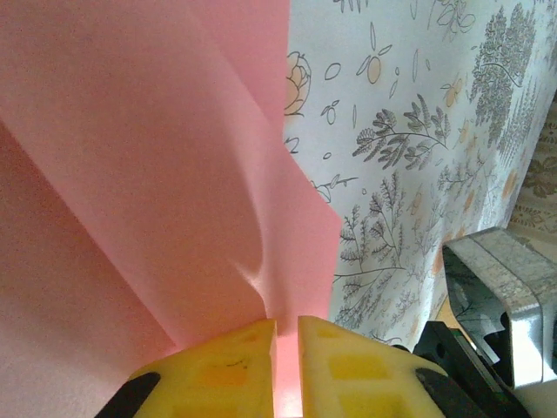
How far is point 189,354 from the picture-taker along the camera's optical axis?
0.233ft

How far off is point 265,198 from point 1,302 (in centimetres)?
6.5

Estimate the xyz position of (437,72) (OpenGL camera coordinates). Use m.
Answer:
(0.077, 0.067, -0.165)

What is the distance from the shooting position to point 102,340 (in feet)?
0.250

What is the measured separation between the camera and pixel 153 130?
0.072 meters

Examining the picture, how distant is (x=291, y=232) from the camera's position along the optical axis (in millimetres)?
118

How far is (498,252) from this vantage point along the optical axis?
0.116m

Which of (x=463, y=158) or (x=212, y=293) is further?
(x=463, y=158)

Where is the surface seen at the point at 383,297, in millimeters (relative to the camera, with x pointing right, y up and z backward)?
(62, -54, -206)

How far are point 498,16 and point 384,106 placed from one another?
0.138 m

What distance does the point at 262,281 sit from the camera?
11.2 cm

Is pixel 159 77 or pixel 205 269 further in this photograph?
pixel 205 269

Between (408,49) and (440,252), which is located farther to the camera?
(440,252)

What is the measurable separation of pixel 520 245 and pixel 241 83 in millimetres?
108

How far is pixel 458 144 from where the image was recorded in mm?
225

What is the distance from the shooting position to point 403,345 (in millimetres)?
280

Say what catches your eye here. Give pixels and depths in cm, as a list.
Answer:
- paper [157, 174]: 7.6 cm

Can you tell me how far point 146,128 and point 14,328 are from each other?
4.5cm
